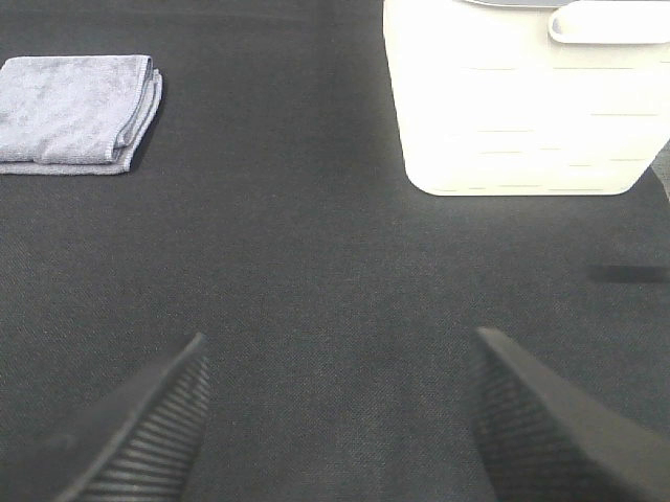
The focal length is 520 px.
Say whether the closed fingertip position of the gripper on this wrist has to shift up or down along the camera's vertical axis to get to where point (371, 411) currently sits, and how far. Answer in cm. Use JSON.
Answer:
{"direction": "down", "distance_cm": 8.9}

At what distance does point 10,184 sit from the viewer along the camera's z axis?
1.572ft

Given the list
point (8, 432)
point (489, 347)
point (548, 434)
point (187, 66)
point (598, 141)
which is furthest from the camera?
point (187, 66)

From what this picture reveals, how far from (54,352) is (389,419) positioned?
241 millimetres

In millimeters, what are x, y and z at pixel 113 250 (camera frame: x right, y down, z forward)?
(-183, 14, 435)

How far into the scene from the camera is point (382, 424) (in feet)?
1.147

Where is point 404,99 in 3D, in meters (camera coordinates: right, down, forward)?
(0.060, -0.116, 0.456)

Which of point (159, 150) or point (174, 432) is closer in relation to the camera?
point (174, 432)

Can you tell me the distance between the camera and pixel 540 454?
0.086 metres

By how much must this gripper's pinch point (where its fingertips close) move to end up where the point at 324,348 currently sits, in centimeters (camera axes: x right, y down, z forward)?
(-0.8, 5.3, 26.2)

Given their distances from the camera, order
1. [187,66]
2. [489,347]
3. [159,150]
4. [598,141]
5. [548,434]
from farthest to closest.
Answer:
[187,66] > [159,150] > [598,141] > [489,347] > [548,434]

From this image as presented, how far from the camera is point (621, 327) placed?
1.306 ft

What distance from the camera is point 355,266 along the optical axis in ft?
1.406

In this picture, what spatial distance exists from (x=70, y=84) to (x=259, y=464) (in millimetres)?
433

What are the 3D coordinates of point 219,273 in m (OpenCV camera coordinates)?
(-0.093, 0.033, 0.422)

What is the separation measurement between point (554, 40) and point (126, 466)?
14.14 inches

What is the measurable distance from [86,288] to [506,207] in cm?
35.8

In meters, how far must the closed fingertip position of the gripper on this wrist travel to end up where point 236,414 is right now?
0.258

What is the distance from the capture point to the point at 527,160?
439mm

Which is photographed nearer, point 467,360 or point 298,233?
point 467,360

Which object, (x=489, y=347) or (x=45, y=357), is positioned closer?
(x=489, y=347)

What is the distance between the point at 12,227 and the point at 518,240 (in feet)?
1.413

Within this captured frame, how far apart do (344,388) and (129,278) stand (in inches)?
7.57

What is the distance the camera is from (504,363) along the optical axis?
100 millimetres

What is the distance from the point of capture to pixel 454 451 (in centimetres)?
34.0

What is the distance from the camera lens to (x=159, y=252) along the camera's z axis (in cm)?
43.4

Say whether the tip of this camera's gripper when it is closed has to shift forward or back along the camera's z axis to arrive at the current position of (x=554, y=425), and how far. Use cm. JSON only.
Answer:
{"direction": "back", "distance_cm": 4.0}
